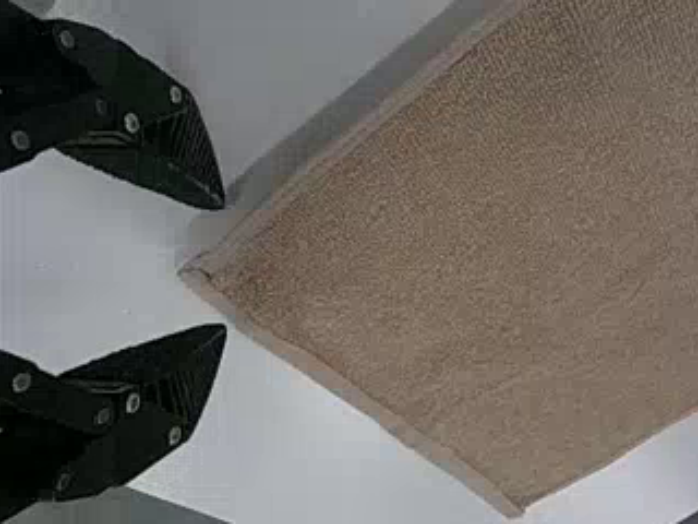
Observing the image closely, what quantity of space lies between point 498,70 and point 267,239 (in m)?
0.132

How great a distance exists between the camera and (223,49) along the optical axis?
0.199 m

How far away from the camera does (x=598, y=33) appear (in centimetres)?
20.0

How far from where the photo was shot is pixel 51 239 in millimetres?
229

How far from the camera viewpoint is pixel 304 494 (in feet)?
1.085

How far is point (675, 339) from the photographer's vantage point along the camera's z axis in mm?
291

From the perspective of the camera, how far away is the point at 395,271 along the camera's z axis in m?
0.250

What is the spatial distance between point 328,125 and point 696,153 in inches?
7.53

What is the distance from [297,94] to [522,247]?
13.9 centimetres

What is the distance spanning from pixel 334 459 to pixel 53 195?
0.223m

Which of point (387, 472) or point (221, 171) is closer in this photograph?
point (221, 171)

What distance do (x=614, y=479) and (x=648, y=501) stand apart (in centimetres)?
6.8

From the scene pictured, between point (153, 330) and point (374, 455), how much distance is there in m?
0.165

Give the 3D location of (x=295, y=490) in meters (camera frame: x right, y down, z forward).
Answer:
(-0.036, 0.155, 0.326)

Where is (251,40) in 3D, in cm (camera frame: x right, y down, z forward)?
(-3.9, -9.1, 19.8)

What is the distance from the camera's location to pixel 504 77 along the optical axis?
207 millimetres

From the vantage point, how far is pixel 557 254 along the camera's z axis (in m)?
0.253

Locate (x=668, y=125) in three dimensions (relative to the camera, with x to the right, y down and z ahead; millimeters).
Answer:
(160, -68, 222)

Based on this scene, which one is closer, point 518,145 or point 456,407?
point 518,145

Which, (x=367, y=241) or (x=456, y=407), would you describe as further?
(x=456, y=407)

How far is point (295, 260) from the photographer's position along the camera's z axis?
0.791ft
